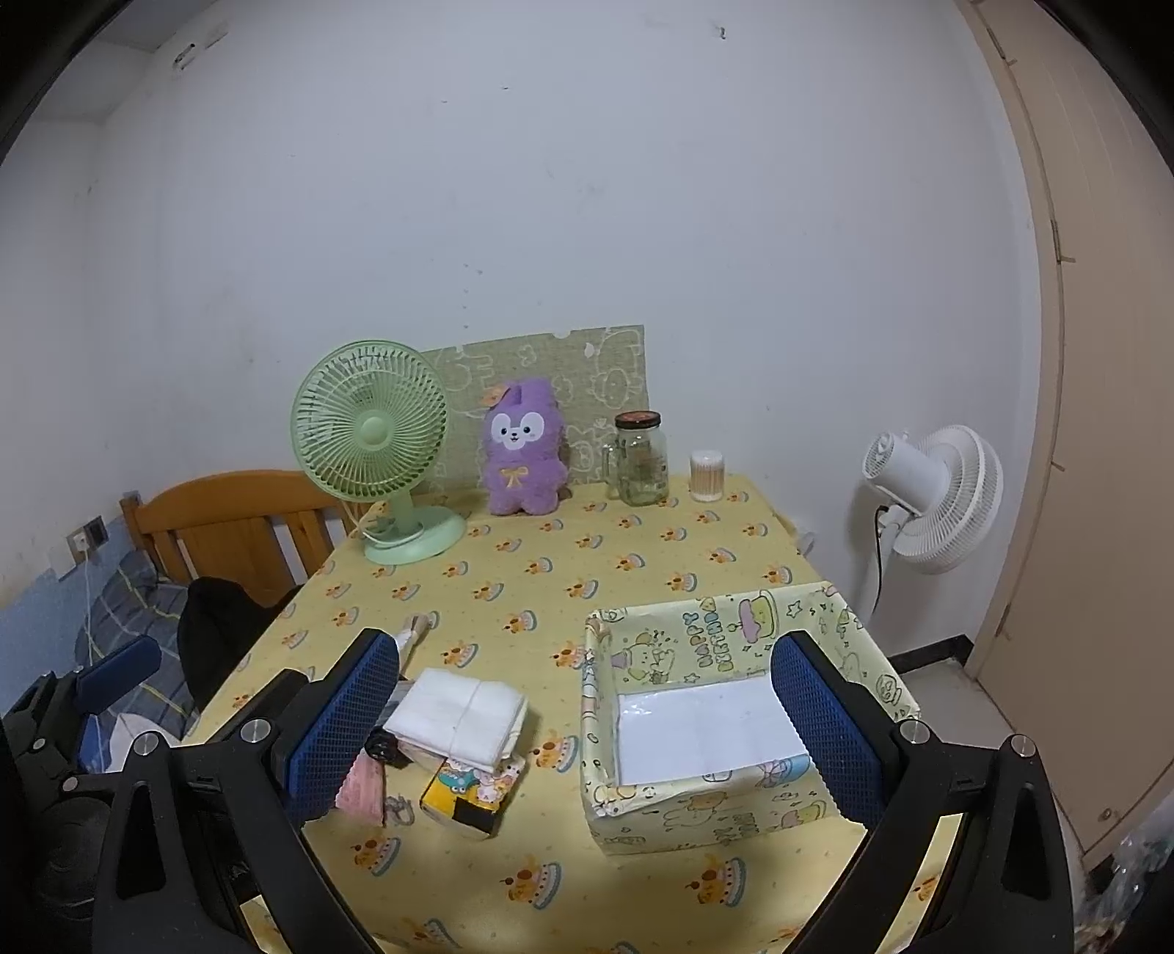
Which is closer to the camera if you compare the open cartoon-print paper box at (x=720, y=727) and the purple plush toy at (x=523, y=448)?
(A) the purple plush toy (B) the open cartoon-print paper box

B

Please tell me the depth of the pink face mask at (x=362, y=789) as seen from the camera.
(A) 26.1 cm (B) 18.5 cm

A

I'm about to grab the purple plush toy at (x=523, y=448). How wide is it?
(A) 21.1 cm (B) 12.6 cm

B

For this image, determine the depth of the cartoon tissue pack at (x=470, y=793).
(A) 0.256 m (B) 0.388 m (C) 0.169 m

A

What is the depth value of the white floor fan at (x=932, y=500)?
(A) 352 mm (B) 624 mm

B

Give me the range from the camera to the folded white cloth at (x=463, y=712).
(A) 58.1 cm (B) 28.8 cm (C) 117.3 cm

B

